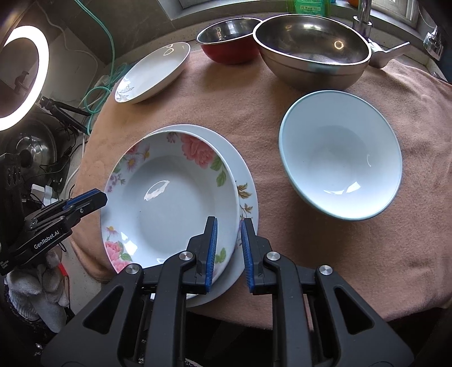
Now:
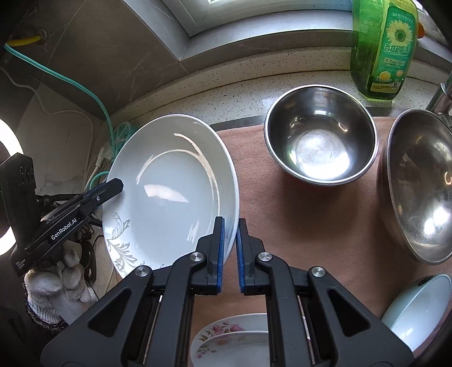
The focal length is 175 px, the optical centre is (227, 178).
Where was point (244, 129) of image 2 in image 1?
[196, 50]
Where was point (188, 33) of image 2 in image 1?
[182, 5]
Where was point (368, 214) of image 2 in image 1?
[266, 78]
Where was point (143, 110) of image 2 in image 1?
[139, 56]
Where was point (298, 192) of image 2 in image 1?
[216, 70]
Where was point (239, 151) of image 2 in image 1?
[189, 59]
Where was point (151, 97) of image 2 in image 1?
[147, 45]
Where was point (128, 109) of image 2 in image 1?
[128, 54]
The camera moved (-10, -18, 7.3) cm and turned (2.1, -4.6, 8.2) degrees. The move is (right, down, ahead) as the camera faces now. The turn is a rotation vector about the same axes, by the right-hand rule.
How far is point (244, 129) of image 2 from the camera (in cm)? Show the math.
In image 1: (196, 50)
Lens distortion: too large to triangulate
Estimated depth ≈ 23.2 cm
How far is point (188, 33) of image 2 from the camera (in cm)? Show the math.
In image 1: (182, 5)
Lens distortion: too large to triangulate
Estimated depth ≈ 29.0 cm
